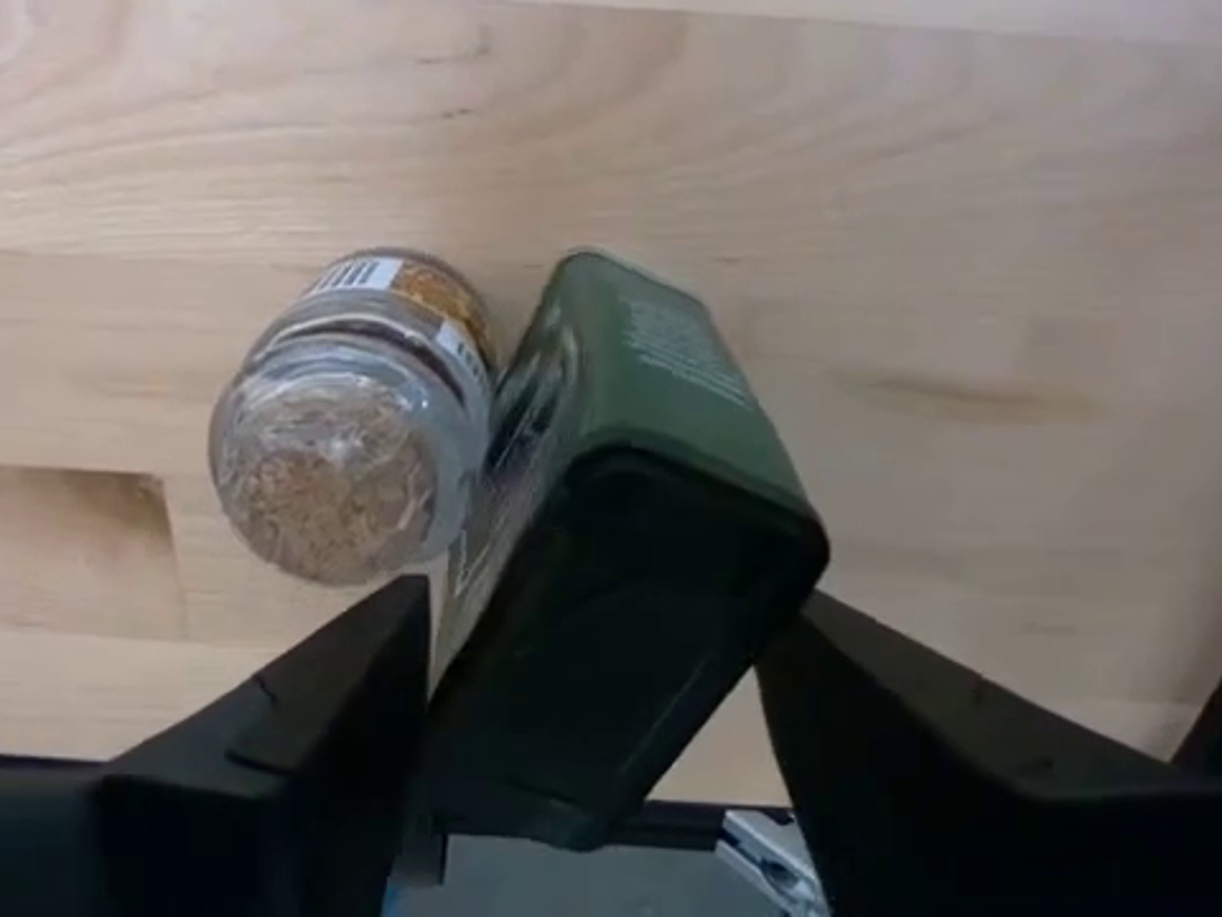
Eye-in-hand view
would the spice jar at (x=352, y=459) be more than 0.02 metres across
[A] No [B] Yes
B
Find the depth of the dark green tin at (x=635, y=574).
[A] 0.15 metres [B] 0.09 metres [C] 0.05 metres [D] 0.24 metres
B
